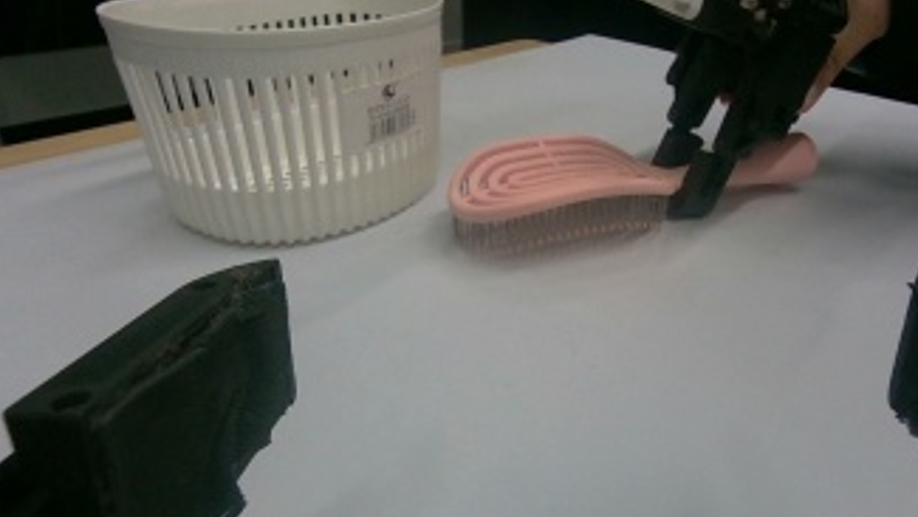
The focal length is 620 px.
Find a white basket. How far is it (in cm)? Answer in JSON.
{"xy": [278, 72], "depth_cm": 24.9}
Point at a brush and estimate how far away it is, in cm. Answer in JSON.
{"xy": [549, 190], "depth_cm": 29.8}
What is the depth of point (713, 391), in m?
0.23
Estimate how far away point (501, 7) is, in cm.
149.6
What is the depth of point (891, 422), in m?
0.22
